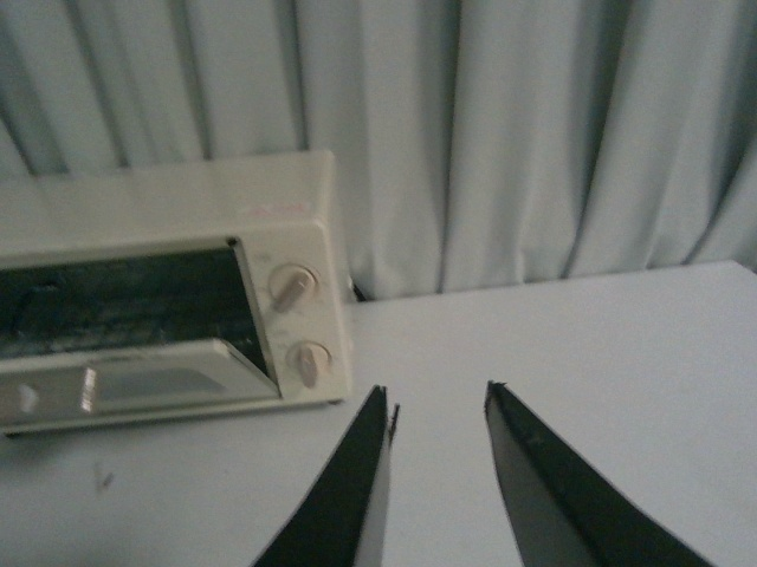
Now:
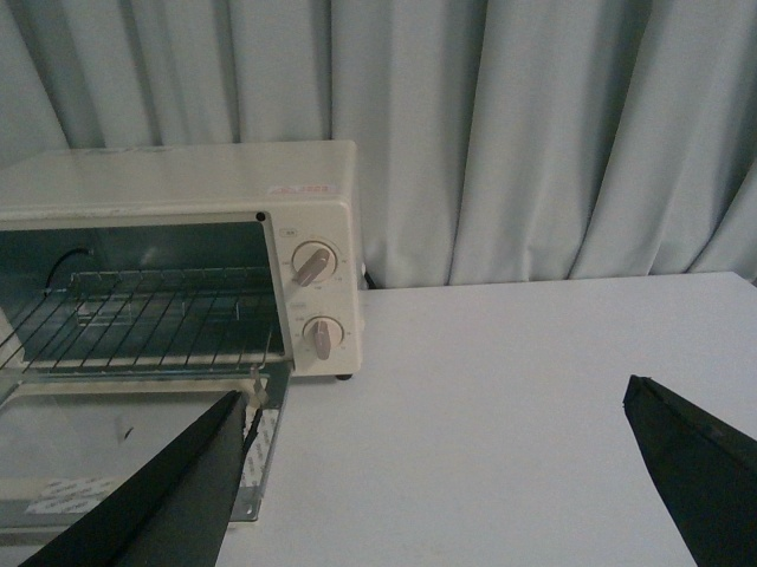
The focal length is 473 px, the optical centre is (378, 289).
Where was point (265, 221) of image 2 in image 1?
[237, 247]
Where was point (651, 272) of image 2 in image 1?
[649, 266]
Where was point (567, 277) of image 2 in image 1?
[563, 275]
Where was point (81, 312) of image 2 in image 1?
[54, 347]
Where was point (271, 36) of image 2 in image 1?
[235, 45]
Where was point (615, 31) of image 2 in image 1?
[598, 20]
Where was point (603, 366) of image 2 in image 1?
[606, 372]
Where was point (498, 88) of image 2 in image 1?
[479, 86]
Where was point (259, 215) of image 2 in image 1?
[230, 241]
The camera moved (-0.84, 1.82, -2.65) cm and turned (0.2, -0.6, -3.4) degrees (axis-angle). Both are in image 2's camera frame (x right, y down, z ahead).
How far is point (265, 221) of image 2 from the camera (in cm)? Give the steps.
Match in image 1: (237, 247)
Lens distortion: small
With the camera's turn undone = (237, 247) rotated by (-0.2, 0.6, 3.4) degrees = (245, 241)
Disparity in x = 245 - 265 = -20 px
Pixels from centre = 245 - 378 = -133 px
Depth = (focal length * move right - pixels from centre * move ahead) / disparity = (473 * (-0.84) - (-133) * (-2.65)) / (-20) = (-397.32 - 352.45) / (-20) = -749.77 / (-20) = 37.5 cm
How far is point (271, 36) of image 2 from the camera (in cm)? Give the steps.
Match in image 1: (235, 45)
Lens distortion: small
With the camera's turn undone = (235, 45) rotated by (-0.2, 0.6, 3.4) degrees = (255, 40)
Disparity in x = 255 - 271 = -16 px
Pixels from centre = 255 - 378 = -123 px
Depth = (focal length * move right - pixels from centre * move ahead) / disparity = (473 * (-0.84) - (-123) * (-2.65)) / (-16) = (-397.32 - 325.95) / (-16) = -723.27 / (-16) = 45.2 cm
